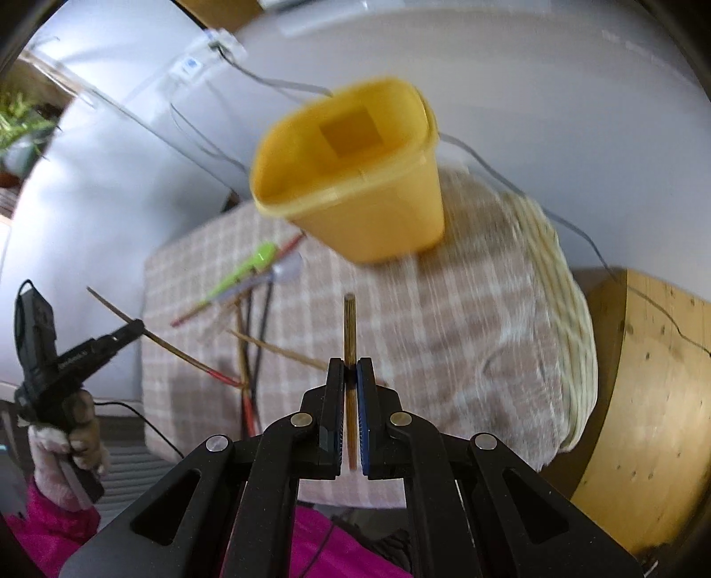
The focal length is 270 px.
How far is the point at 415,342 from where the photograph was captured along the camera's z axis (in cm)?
24.9

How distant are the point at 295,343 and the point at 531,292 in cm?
25.3

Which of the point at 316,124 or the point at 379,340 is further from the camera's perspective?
the point at 379,340

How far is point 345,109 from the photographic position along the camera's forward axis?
0.204 metres

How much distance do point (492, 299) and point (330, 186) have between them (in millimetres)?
168

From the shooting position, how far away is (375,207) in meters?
0.185

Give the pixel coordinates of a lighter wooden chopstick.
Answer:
[350, 329]

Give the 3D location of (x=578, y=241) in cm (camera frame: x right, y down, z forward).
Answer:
(35.5, -8.3, 31.1)

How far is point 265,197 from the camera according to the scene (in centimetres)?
19.7

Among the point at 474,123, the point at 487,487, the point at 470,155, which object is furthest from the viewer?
the point at 470,155

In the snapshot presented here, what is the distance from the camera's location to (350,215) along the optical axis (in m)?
0.192

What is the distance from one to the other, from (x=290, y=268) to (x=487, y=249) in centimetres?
22.7

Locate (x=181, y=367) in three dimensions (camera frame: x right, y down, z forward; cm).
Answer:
(-27.9, 12.0, 37.5)

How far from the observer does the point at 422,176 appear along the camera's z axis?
0.534ft

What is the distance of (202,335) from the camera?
14.58 inches

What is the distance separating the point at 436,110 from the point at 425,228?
0.157m

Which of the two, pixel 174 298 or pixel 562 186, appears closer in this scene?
pixel 562 186

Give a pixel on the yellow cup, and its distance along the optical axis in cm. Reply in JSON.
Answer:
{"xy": [356, 178], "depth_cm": 15.4}

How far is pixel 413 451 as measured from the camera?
0.205 feet
